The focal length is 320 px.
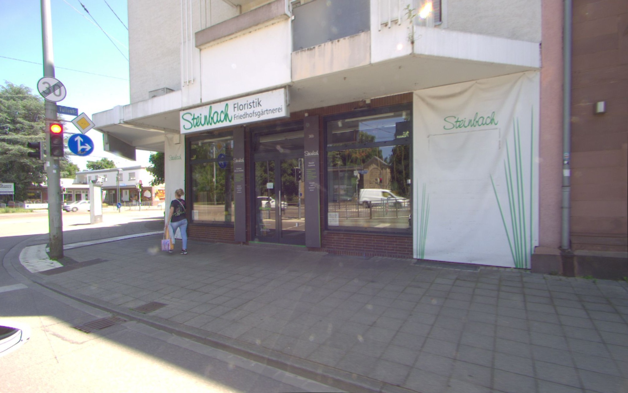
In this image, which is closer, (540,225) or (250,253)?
(540,225)

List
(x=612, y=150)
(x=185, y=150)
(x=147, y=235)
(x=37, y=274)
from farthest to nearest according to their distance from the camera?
1. (x=147, y=235)
2. (x=185, y=150)
3. (x=37, y=274)
4. (x=612, y=150)

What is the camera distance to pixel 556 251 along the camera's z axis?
17.2 feet

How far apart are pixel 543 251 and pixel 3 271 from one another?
35.7ft

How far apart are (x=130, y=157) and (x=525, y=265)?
1265 cm

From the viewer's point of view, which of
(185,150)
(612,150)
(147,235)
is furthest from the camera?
(147,235)

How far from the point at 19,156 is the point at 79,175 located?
805 inches

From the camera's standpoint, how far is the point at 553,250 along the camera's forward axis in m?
5.31

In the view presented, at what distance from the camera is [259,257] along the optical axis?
7.24 m

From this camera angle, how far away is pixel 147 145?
37.5 feet

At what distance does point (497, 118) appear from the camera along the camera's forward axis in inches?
225

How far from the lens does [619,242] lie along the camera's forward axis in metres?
4.88

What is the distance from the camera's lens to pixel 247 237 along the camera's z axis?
28.8 ft

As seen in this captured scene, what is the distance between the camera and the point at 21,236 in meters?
13.2

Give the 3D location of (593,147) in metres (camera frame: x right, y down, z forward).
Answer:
(4.40, -0.83, 5.06)

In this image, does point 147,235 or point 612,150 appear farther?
point 147,235

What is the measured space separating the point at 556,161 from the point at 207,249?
7735 mm

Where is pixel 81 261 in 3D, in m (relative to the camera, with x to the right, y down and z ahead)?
(-5.67, 1.38, 7.84)

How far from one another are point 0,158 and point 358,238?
5945cm

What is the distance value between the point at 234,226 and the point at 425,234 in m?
5.23

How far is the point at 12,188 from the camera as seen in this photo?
159ft

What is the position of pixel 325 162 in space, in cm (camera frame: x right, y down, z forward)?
(26, -92, 765)

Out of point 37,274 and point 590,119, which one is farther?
point 37,274
